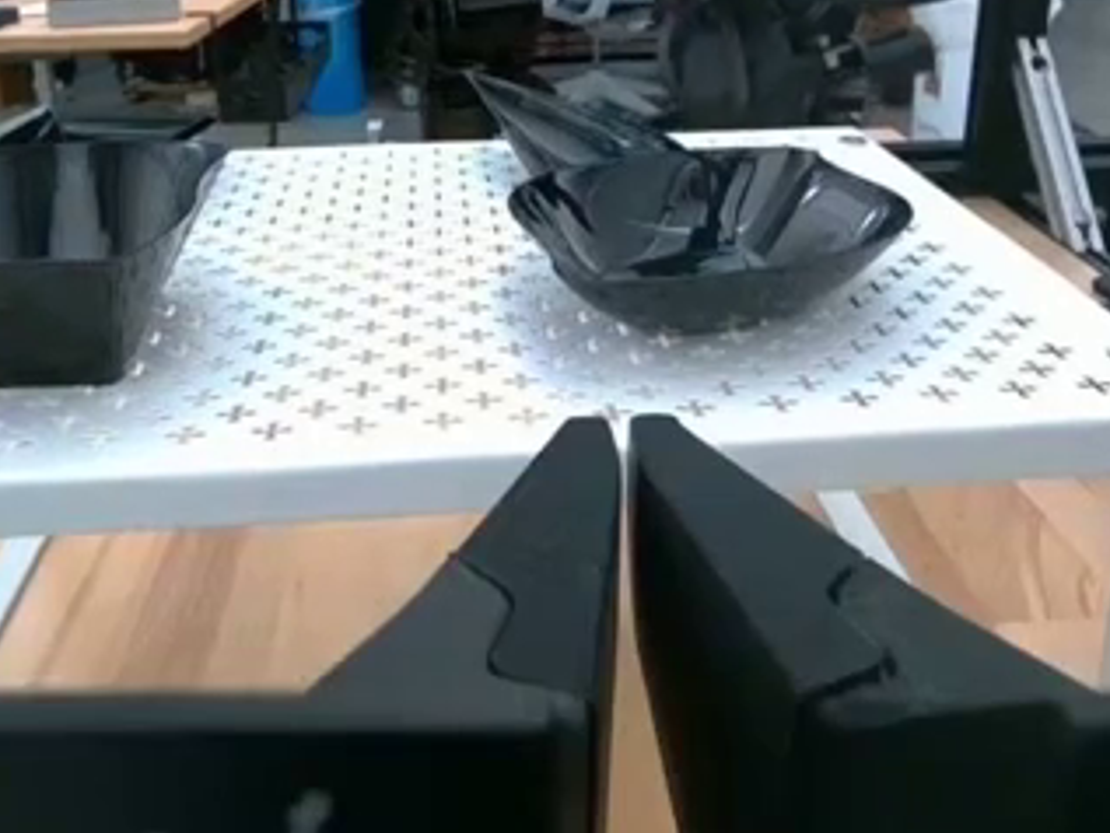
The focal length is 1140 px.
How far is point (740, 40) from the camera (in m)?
0.534
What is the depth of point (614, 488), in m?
0.088
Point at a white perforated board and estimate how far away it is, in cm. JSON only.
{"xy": [369, 358], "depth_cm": 24.0}
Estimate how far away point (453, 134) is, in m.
0.742
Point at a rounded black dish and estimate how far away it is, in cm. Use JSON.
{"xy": [698, 239], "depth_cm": 26.6}
